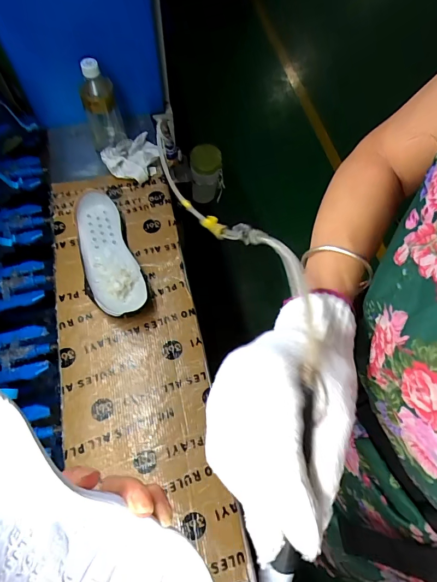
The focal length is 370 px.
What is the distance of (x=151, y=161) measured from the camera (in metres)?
0.723

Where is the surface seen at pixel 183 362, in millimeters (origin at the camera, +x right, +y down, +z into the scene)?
(-58, 118, 601)

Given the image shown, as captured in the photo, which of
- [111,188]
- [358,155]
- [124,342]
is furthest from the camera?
[111,188]

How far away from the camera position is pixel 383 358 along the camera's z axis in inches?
9.61

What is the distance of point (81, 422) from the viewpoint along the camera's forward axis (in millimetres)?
550

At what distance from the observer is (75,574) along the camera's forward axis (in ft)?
0.602

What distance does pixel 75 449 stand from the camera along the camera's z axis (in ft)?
1.750

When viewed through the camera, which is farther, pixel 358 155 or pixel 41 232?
pixel 41 232

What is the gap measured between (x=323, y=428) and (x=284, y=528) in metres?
0.054

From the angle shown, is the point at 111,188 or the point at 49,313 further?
the point at 49,313

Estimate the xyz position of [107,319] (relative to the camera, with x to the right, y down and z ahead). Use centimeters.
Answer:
(-18.9, 4.9, 62.2)

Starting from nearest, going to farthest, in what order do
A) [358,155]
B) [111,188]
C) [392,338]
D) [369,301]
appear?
[392,338] < [369,301] < [358,155] < [111,188]

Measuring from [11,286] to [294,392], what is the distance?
25.31 inches

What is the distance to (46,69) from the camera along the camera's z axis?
2.204 ft

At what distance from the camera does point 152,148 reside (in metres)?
0.749

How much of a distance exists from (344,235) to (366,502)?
0.250 m

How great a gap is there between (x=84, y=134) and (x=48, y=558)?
781 mm

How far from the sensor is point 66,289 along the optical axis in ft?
2.096

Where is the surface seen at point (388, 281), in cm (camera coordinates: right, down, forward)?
(11.2, -0.6, 24.2)

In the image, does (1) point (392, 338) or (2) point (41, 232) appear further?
(2) point (41, 232)

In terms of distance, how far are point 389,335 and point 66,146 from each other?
83.6cm

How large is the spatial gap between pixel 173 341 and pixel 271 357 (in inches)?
16.73

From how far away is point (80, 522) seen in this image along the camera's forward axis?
0.190m
